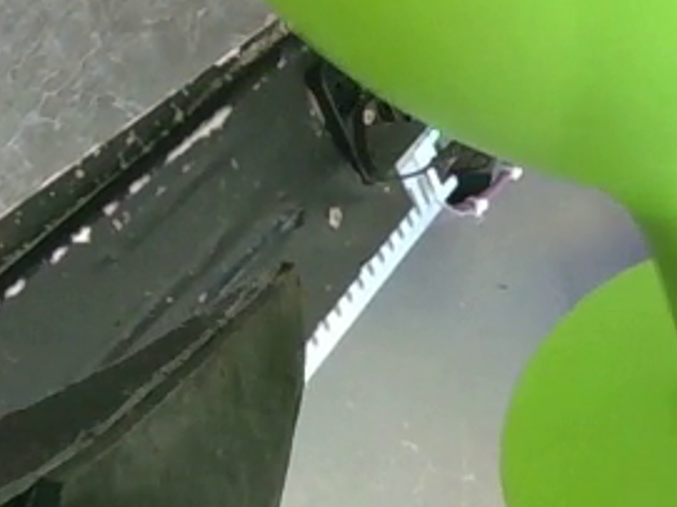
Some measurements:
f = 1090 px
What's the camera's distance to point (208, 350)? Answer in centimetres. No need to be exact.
11
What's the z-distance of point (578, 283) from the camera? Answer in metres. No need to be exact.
0.74
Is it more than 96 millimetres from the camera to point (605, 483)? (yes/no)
yes
